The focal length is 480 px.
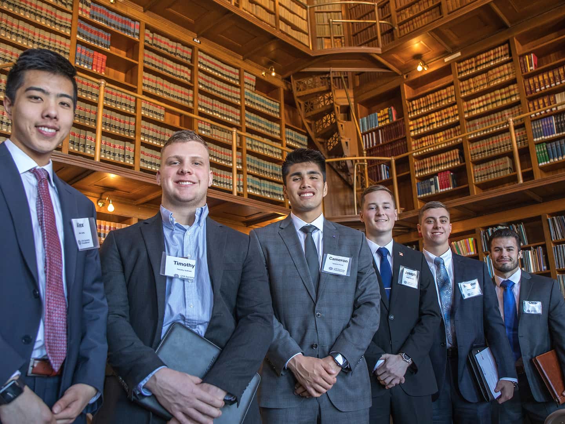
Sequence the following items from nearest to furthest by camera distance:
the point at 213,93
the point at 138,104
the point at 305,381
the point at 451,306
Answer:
the point at 305,381 → the point at 451,306 → the point at 138,104 → the point at 213,93

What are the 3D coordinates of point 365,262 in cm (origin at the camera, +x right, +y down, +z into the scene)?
(38, 23, 218)

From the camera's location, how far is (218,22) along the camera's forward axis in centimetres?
707

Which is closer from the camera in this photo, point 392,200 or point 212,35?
point 392,200

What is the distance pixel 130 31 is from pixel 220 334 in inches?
234

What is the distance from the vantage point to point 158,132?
626cm

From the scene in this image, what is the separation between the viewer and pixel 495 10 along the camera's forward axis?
677 centimetres

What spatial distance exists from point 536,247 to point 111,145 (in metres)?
5.62

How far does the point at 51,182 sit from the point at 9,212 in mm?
218

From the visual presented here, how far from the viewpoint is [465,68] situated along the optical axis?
7.47m

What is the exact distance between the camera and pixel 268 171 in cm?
740

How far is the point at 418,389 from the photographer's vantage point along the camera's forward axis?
216 centimetres

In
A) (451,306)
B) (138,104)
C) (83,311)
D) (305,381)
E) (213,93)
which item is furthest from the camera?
(213,93)

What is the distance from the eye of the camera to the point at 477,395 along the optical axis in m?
2.52

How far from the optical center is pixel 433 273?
2.92 metres

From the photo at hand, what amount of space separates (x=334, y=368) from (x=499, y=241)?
2.15 m

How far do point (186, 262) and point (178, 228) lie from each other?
0.16 metres

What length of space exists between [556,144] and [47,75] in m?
6.60

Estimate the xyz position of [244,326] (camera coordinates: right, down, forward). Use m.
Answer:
(-0.12, 0.38, 1.58)

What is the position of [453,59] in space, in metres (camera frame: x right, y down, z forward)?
(2.71, -2.41, 7.60)

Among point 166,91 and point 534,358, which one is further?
point 166,91

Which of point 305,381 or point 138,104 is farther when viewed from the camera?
point 138,104

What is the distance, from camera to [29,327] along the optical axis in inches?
45.0
